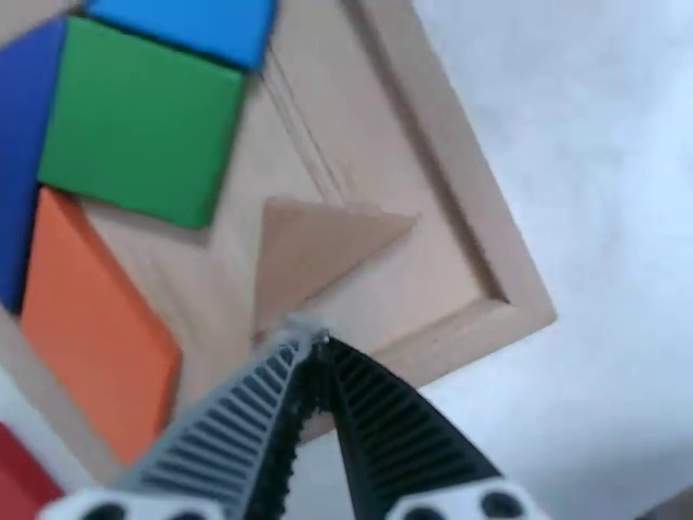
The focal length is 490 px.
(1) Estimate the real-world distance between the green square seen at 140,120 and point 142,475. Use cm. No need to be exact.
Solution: approx 7 cm
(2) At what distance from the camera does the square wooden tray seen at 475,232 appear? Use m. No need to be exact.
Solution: Looks like 0.12 m.
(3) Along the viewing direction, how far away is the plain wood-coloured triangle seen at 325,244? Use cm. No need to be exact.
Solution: Around 12 cm.
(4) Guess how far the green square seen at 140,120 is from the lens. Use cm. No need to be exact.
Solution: Looks like 11 cm.
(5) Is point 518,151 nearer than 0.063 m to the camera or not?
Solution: nope
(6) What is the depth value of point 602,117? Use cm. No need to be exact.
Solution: Somewhere near 12 cm.
